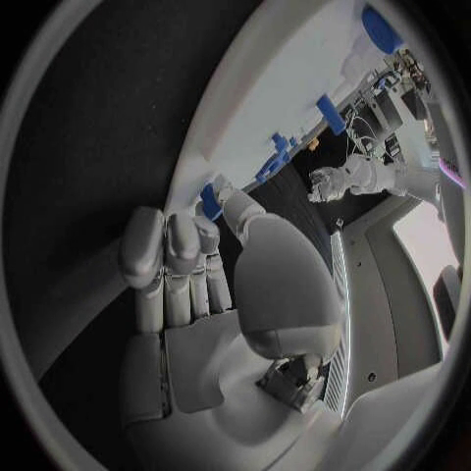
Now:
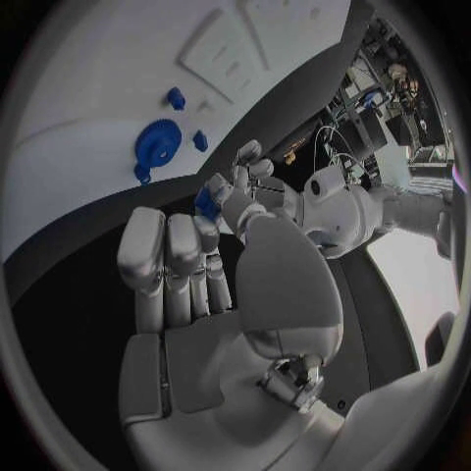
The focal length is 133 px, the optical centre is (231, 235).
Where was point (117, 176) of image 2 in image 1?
[249, 179]
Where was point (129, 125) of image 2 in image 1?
[272, 153]
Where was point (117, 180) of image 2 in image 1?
[247, 181]
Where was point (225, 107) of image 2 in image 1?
[299, 137]
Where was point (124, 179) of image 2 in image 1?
[249, 180]
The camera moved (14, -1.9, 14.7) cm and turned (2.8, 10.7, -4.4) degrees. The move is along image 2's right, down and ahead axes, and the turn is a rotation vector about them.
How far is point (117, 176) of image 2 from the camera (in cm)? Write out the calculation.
Match in image 1: (249, 179)
Lens distortion: too large to triangulate
Depth by eye ≈ 12.7 cm
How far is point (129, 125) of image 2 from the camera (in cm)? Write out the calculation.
Match in image 1: (272, 153)
Lens distortion: too large to triangulate
Depth by eye ≈ 8.9 cm
